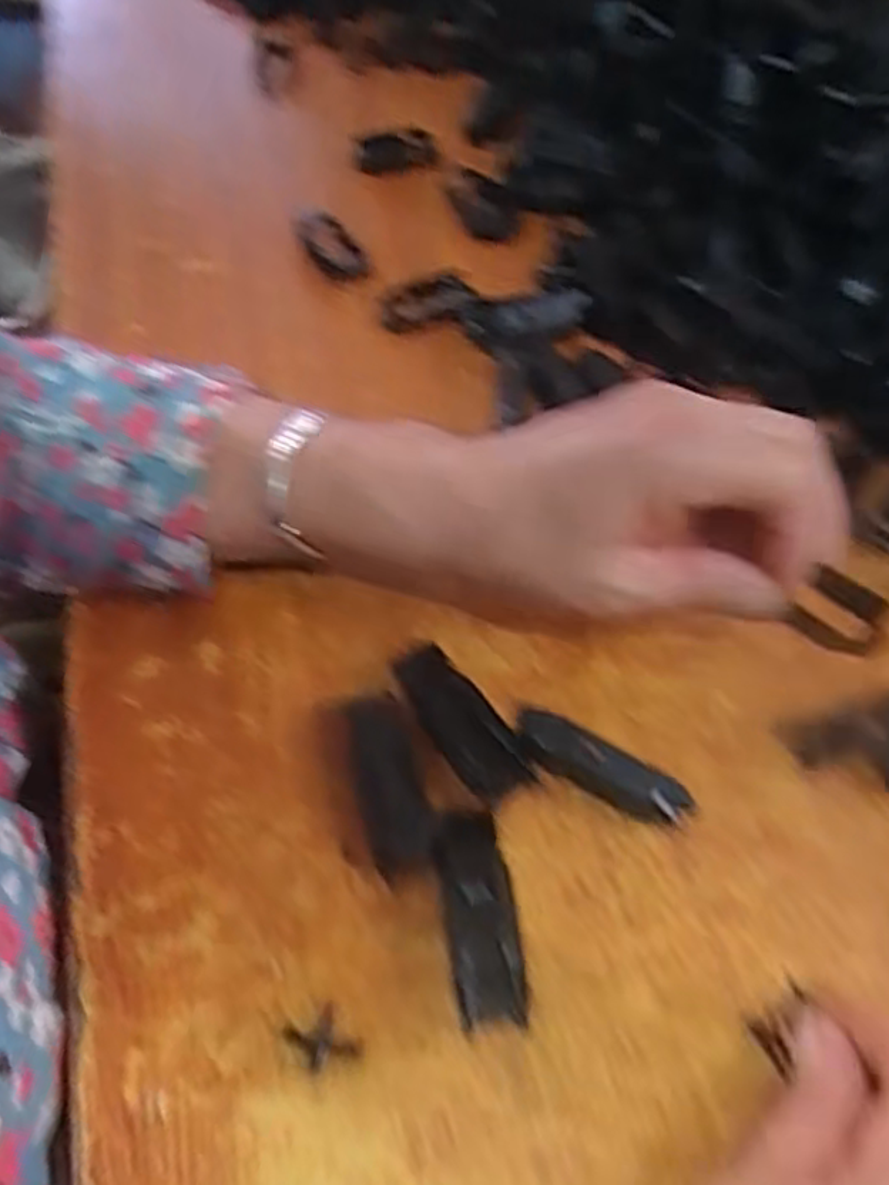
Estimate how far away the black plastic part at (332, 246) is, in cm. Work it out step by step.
Opposite edges: (302, 214), (358, 280)
True size ≈ 4.5 cm
Apparent size = sqrt((358 - 302)^2 + (280 - 214)^2) = 87 px
Focal length ≈ 880 px
Depth = focal length * true size / apparent size = 880 * 4.5 / 87 = 45.5 cm
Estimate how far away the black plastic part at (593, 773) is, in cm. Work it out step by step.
Opposite edges: (515, 720), (688, 815)
True size ≈ 6.8 cm
Apparent size = sqrt((688 - 515)^2 + (815 - 720)^2) = 197 px
Depth = focal length * true size / apparent size = 880 * 6.8 / 197 = 30.4 cm
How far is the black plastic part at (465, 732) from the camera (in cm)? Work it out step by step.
Opposite edges: (407, 650), (513, 791)
True size ≈ 6.4 cm
Apparent size = sqrt((513 - 407)^2 + (791 - 650)^2) = 176 px
Depth = focal length * true size / apparent size = 880 * 6.4 / 176 = 32.0 cm
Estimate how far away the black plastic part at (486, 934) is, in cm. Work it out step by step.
Opposite edges: (463, 809), (498, 1023)
True size ≈ 7.0 cm
Apparent size = sqrt((498 - 463)^2 + (1023 - 809)^2) = 217 px
Depth = focal length * true size / apparent size = 880 * 7.0 / 217 = 28.4 cm
